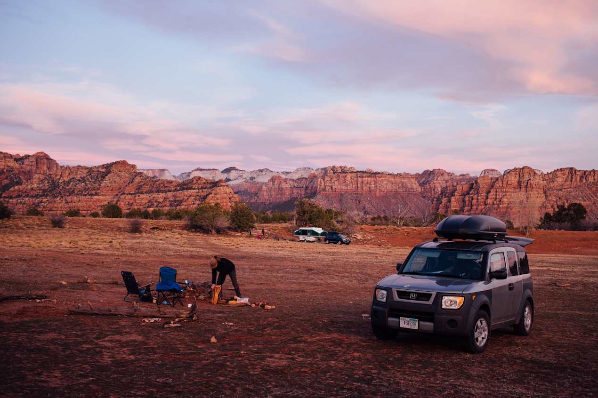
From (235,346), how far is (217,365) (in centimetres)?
132

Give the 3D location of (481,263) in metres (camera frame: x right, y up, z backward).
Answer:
(3.62, -1.27, -9.82)

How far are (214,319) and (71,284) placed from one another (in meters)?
7.58

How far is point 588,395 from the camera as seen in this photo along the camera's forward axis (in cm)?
695

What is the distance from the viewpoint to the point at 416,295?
9009mm

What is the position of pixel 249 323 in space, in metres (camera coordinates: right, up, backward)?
(-1.14, -2.89, -11.51)

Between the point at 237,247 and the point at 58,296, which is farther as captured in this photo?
the point at 237,247

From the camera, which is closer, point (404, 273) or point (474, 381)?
point (474, 381)

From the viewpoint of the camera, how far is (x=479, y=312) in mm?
8995

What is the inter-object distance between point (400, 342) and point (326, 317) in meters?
3.03

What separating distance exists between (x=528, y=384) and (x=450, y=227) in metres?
3.90

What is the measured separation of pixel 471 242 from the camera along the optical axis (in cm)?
1054

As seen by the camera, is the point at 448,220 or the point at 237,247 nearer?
the point at 448,220

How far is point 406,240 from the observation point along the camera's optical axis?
64330 mm

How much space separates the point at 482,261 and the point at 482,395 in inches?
140

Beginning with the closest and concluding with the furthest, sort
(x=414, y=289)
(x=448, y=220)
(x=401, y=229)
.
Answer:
(x=414, y=289) < (x=448, y=220) < (x=401, y=229)

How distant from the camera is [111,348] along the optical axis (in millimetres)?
8693

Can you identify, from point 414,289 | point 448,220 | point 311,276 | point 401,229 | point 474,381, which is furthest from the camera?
point 401,229

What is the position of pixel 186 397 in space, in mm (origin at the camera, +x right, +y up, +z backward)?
(-1442, -2539, -6341)

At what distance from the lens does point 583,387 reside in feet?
24.0

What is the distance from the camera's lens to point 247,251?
40.1m

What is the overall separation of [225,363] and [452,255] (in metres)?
5.11

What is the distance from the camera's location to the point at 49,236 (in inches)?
1783
